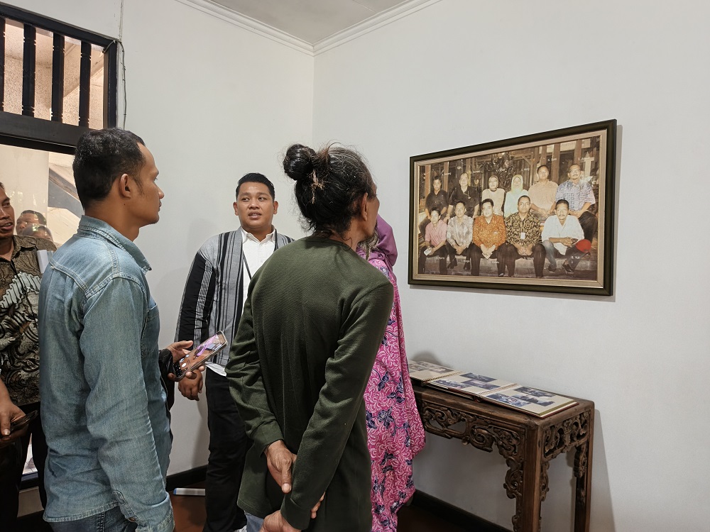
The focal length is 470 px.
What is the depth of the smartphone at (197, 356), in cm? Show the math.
Edges: (174, 374), (225, 337)
True span parallel to the image plane ≈ 18.4 cm
Span in pixels = √((225 − 174)² + (374 − 337)²) = 63 px
Distance = focal length × true span ÷ span in pixels = 470 × 18.4 ÷ 63 = 137.3 cm
